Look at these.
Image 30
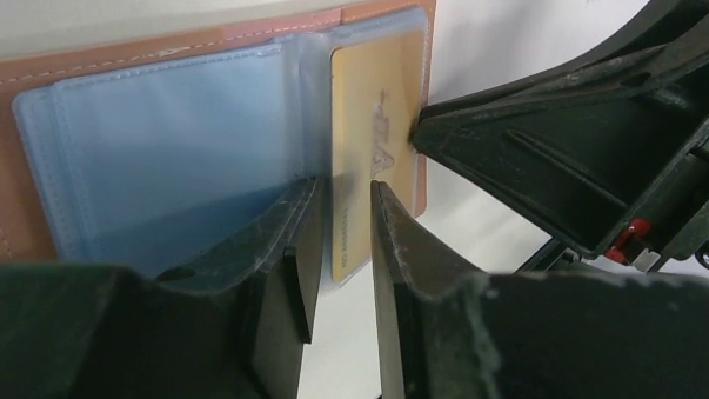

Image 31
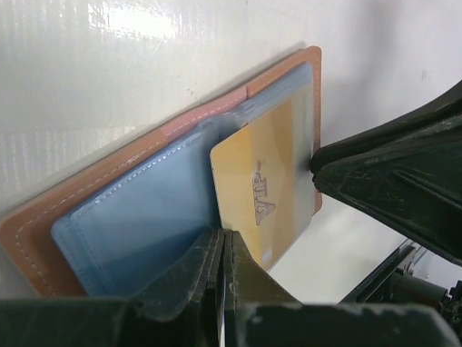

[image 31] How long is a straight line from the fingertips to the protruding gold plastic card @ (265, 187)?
~3.1 centimeters

